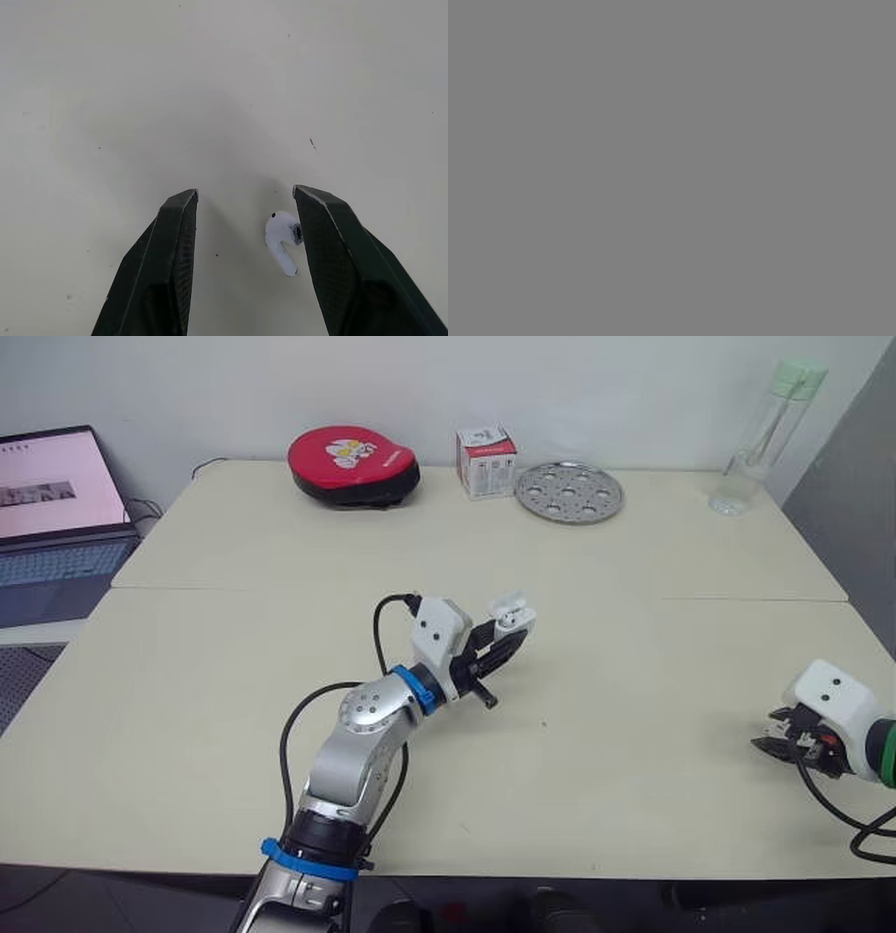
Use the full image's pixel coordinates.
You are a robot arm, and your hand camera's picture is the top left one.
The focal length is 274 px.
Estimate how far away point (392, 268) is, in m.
0.061
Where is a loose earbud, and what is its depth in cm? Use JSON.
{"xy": [282, 235], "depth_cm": 11.2}
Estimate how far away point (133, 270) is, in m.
0.063
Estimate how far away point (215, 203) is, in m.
0.118
